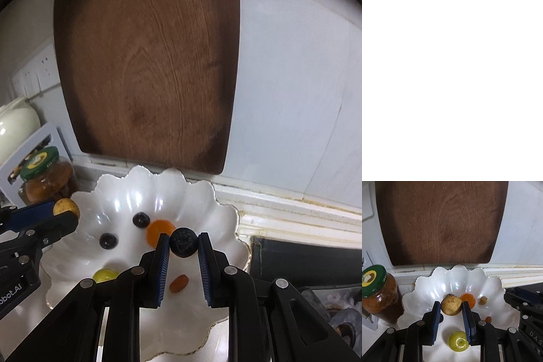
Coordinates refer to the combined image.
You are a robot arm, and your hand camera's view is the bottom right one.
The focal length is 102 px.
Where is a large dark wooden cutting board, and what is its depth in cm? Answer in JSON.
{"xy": [442, 215], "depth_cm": 16.7}
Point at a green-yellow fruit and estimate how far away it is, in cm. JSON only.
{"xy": [458, 341], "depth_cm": 16.8}
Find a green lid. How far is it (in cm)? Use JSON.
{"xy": [371, 280], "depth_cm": 14.4}
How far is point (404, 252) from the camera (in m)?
0.217
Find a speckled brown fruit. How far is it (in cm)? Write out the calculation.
Location: (451, 305)
Edges: (446, 315), (456, 296)
Span in pixels = √((456 - 446)² + (315 - 296)²) = 21 px
Actual span ≈ 2.6 cm
Depth = focal length × actual span / span in pixels = 102 × 2.6 / 21 = 12.6 cm
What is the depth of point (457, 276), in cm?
29.5
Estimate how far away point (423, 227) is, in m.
0.180
